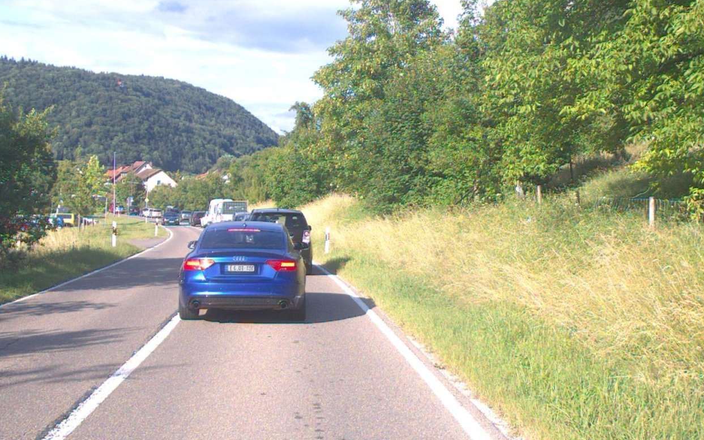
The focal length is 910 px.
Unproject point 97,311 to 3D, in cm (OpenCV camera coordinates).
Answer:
(-391, 134, 1408)

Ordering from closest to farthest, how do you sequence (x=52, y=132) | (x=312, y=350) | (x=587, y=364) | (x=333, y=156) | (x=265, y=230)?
1. (x=587, y=364)
2. (x=312, y=350)
3. (x=265, y=230)
4. (x=52, y=132)
5. (x=333, y=156)

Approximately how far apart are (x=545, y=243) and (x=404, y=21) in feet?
101

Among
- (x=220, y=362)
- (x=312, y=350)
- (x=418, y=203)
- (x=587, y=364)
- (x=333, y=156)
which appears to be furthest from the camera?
(x=333, y=156)

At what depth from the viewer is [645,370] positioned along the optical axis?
7.62 meters

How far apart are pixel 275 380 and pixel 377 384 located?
3.07 feet

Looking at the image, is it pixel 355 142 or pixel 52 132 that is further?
pixel 355 142

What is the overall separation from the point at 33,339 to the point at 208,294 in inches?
91.4

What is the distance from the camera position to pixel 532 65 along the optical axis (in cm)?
1701

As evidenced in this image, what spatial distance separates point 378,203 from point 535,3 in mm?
27707

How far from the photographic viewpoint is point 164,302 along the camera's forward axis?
15.7 meters

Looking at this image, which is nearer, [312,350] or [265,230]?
[312,350]

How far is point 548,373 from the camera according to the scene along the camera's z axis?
849cm

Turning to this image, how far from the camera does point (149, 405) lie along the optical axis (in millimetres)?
7292

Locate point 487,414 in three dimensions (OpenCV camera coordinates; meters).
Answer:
(1.08, 1.47, 7.27)

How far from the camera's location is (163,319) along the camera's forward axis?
13274mm

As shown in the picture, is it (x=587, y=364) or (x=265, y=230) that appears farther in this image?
(x=265, y=230)

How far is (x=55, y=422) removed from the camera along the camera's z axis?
6.65 metres

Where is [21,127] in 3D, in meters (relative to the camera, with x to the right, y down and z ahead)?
(-7.89, -2.10, 21.81)

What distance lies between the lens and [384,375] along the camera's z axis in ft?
28.8

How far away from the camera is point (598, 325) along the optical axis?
10.2 m

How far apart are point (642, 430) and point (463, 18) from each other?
85.1 feet

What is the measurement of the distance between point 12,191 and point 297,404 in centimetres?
1662
